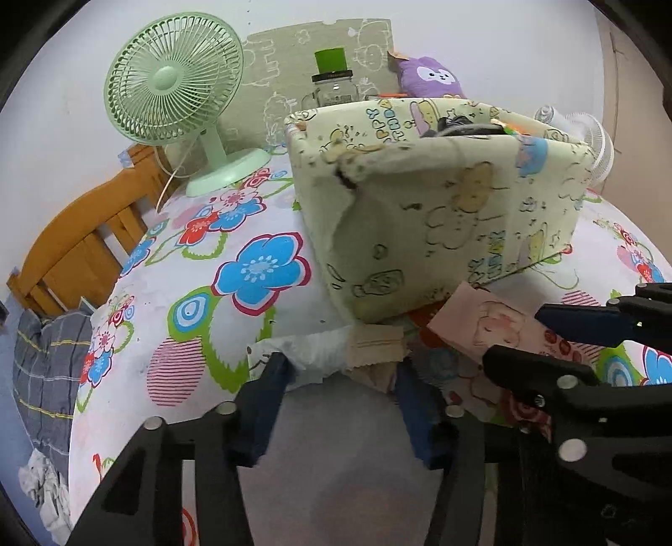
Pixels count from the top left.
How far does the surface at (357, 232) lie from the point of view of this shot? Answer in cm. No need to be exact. 9 centimetres
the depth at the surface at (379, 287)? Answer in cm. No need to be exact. 11 centimetres
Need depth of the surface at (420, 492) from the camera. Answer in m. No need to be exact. 0.08 metres
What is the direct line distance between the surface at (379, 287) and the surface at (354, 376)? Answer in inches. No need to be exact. 2 inches
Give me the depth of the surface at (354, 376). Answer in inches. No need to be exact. 5 inches
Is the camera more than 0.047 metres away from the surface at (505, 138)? yes
